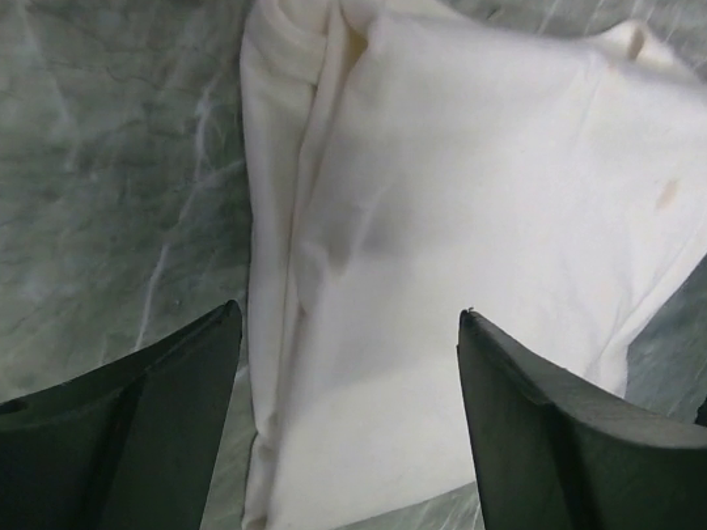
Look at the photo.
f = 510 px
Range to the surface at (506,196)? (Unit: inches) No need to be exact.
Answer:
Roughly 8 in from the viewpoint.
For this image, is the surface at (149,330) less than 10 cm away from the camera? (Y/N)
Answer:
N
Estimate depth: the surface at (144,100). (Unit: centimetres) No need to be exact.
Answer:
Approximately 14 cm.
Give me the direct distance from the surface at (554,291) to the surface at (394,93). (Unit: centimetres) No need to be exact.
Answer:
I get 14 cm.
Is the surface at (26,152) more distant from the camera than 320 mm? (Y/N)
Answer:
N
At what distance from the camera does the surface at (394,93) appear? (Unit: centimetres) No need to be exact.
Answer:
I'd estimate 15 cm.
